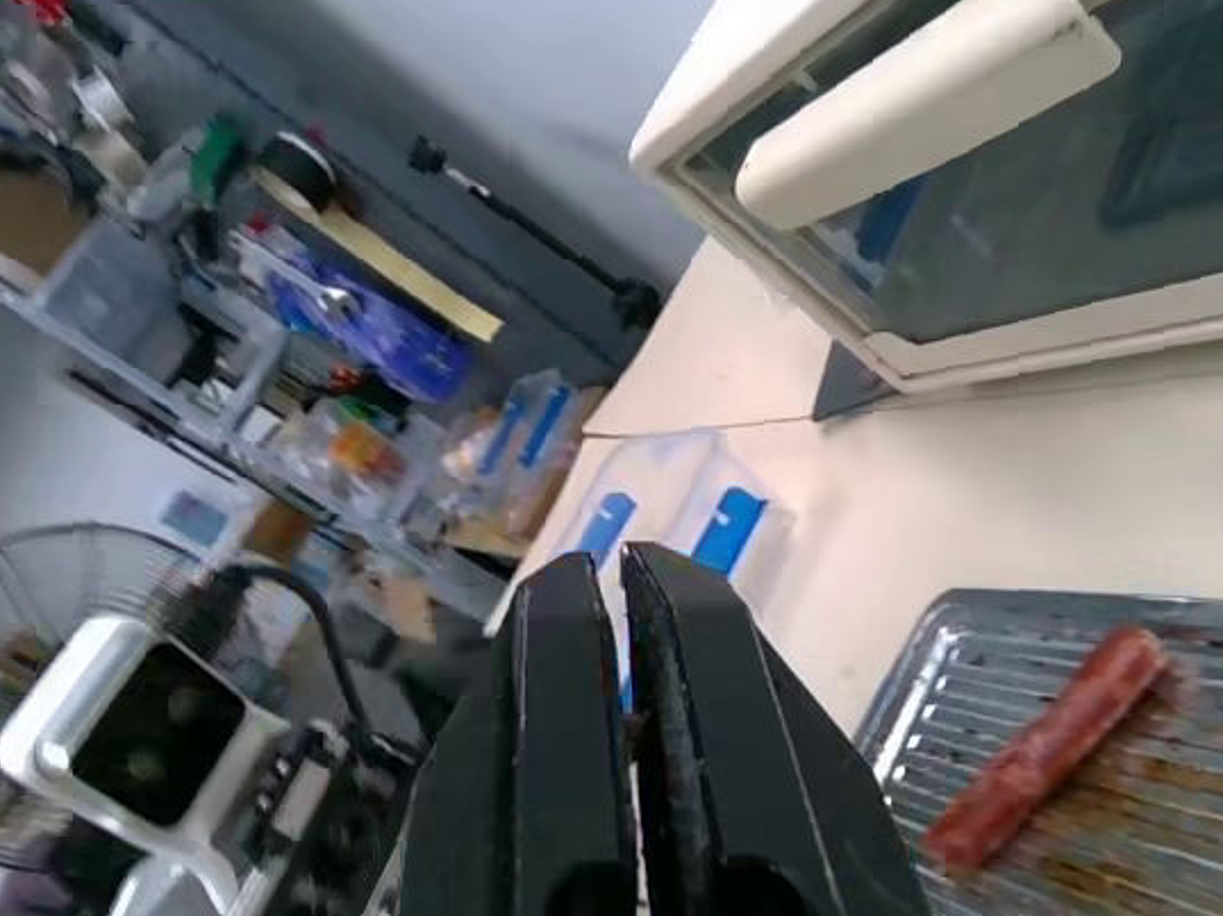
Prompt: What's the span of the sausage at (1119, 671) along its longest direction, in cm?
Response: 9.1 cm.

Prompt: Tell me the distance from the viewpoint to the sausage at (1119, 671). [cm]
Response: 25.7 cm.

